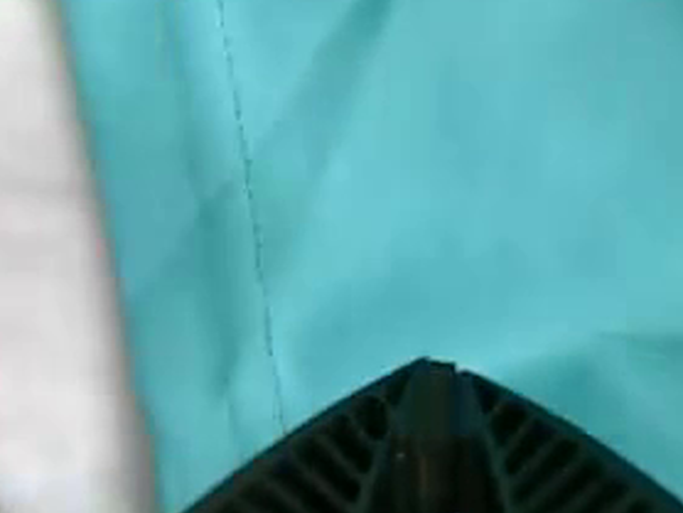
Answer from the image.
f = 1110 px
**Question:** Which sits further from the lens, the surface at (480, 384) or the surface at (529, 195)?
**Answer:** The surface at (529, 195).

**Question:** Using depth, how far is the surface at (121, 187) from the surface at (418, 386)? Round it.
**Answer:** 5 cm.

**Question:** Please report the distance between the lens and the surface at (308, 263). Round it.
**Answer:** 15 cm.

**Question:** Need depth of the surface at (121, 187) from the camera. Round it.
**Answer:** 16 cm.

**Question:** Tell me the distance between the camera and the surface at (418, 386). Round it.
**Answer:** 12 cm.

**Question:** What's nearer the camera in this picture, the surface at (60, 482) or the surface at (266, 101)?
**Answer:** The surface at (266, 101).

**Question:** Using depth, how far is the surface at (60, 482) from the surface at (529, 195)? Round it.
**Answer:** 9 cm.

